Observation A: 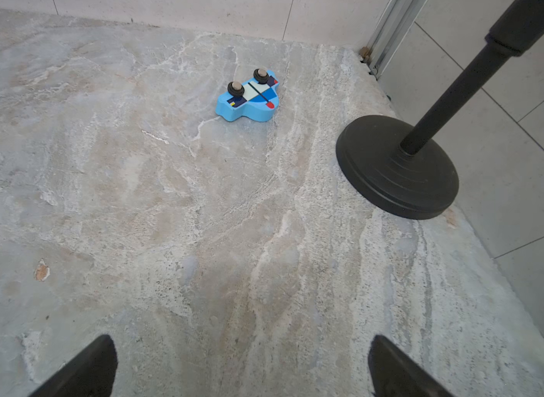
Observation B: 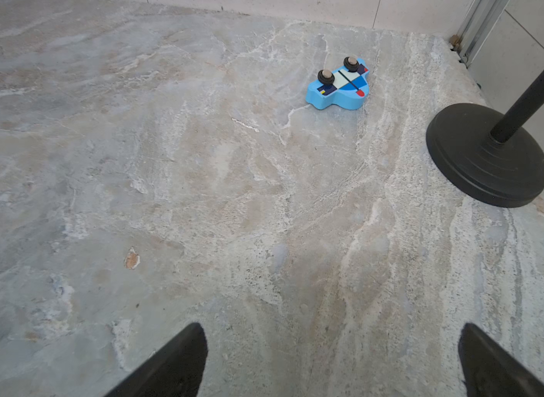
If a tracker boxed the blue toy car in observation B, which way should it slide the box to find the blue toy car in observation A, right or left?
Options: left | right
left
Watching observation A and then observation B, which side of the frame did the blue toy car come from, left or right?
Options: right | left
left
